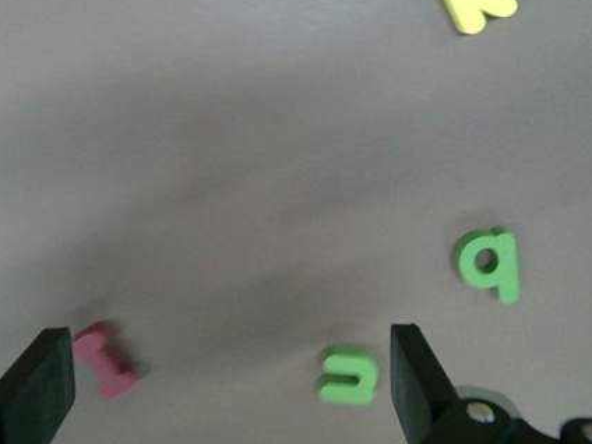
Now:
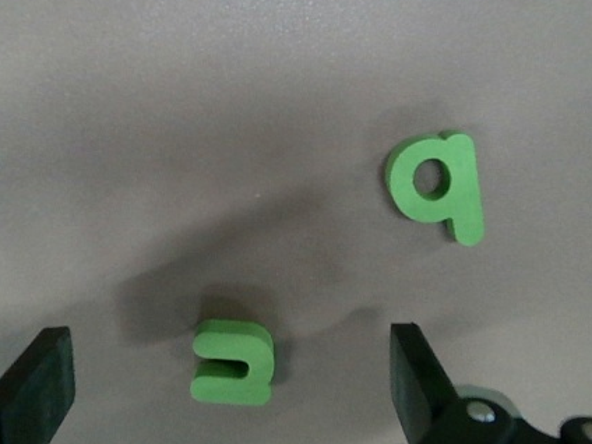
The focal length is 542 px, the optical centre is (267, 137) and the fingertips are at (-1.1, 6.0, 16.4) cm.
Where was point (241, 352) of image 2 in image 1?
[356, 369]
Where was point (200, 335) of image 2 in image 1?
[329, 358]
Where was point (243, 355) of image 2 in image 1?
[357, 371]
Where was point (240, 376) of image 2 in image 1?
[354, 385]
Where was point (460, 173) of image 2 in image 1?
[504, 257]
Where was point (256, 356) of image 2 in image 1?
[365, 372]
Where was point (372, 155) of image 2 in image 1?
[447, 242]
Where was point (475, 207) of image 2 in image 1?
[513, 279]
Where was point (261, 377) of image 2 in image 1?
[368, 385]
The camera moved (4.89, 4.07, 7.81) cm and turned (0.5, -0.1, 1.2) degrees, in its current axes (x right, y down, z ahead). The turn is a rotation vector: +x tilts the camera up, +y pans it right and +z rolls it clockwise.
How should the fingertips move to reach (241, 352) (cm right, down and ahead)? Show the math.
Same point in image 1: (356, 369)
Lens distortion: small
Corrected for the turn = (356, 369) rotated by (-0.5, 0.1, -1.2) degrees = (362, 373)
Parallax in x = 362 - 241 = 121 px
Pixels from centre = 362 - 267 = 95 px
Depth = (focal length · move right - pixels from centre · move ahead) / parallax = (542 · 4.89 - 95 · 7.81) / 121 = (2650.38 - 741.95) / 121 = 1908.43 / 121 = 15.8 cm
Right of the camera = (x - centre x) · depth / focal length = (241 - 267) · 15.8 / 542 = -0.8 cm
Down from the camera = (y - centre y) · depth / focal length = (352 - 137) · 15.8 / 542 = 6.3 cm
From the fingertips = (right, down, depth) - fingertips = (-0.8, 6.3, 15.8) - (-1.1, 6.0, 16.4) = (0.3, 0.3, -0.6) cm
Is that point where the fingertips would close? yes
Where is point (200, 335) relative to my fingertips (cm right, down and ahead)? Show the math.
Same point in image 1: (329, 358)
Lens distortion: small
Corrected for the turn = (329, 358) rotated by (-0.5, 0.1, -1.2) degrees = (335, 362)
Parallax in x = 335 - 200 = 135 px
Pixels from centre = 335 - 267 = 68 px
Depth = (focal length · move right - pixels from centre · move ahead) / parallax = (542 · 4.89 - 68 · 7.81) / 135 = (2650.38 - 531.08) / 135 = 2119.3 / 135 = 15.7 cm
Right of the camera = (x - centre x) · depth / focal length = (200 - 267) · 15.7 / 542 = -1.9 cm
Down from the camera = (y - centre y) · depth / focal length = (335 - 137) · 15.7 / 542 = 5.7 cm
From the fingertips = (right, down, depth) - fingertips = (-1.9, 5.7, 15.7) - (-1.1, 6.0, 16.4) = (-0.8, -0.3, -0.7) cm
Is that point where the fingertips would close? yes
